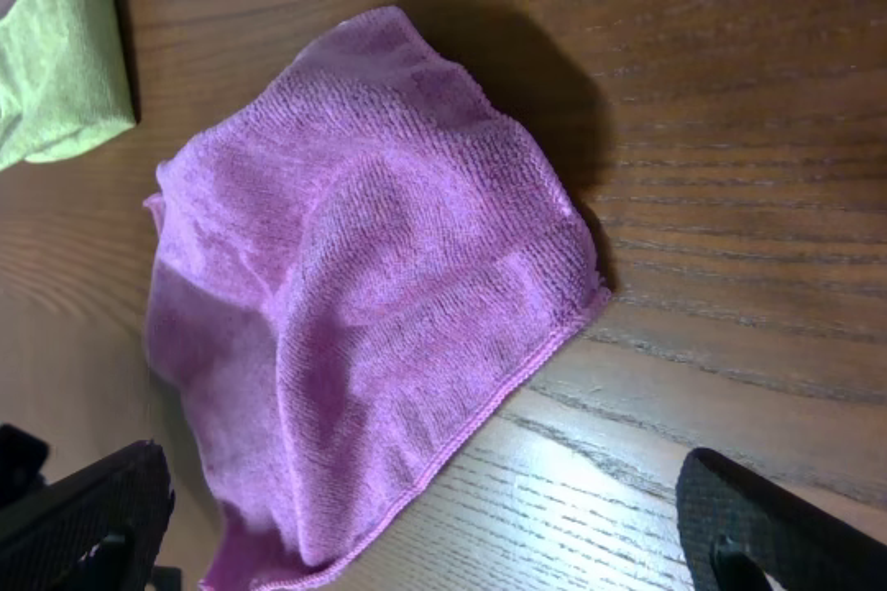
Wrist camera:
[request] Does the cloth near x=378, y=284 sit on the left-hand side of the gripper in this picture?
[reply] Yep.
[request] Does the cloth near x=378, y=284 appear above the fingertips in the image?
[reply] Yep.
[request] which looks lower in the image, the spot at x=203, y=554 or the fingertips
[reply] The spot at x=203, y=554.
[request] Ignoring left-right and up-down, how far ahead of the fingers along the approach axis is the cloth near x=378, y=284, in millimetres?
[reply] 114 mm.
